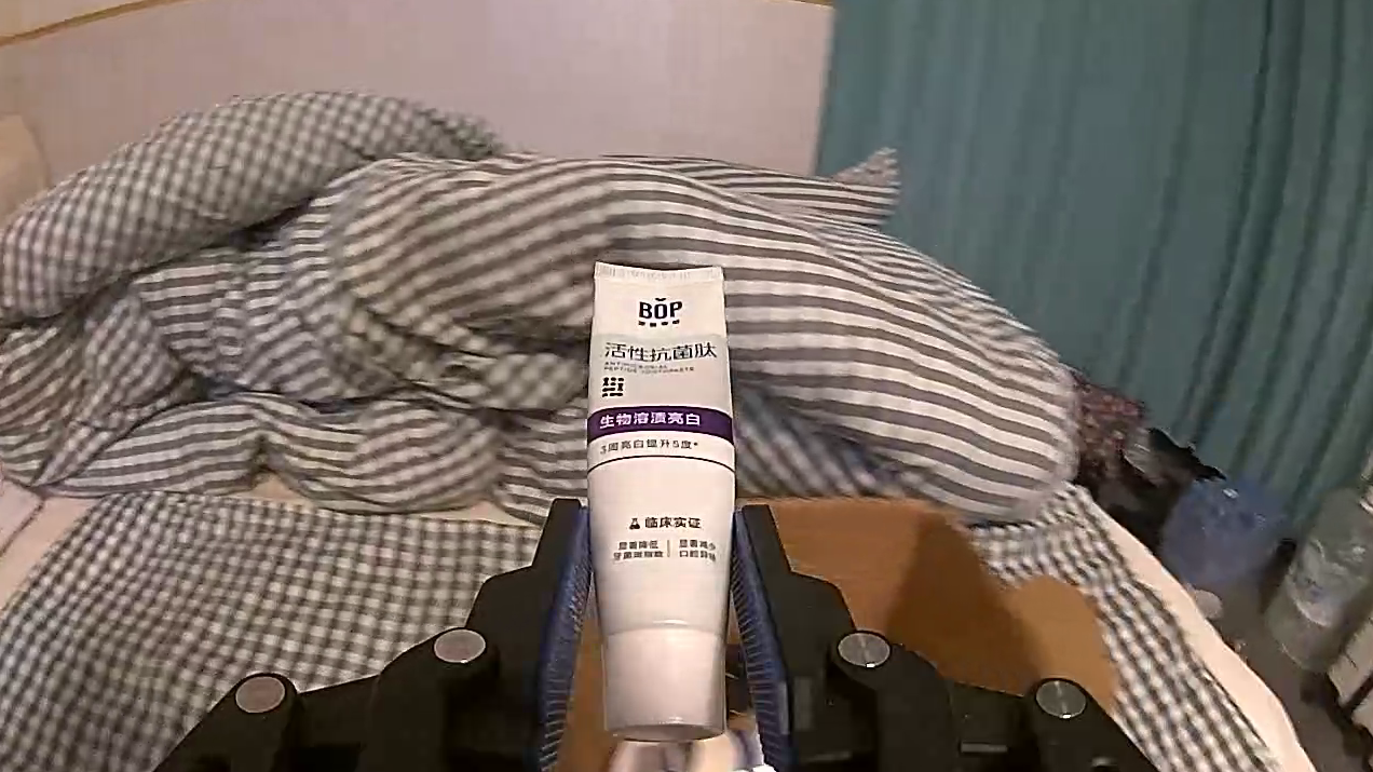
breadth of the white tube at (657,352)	2.8 centimetres
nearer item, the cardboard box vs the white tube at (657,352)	the white tube
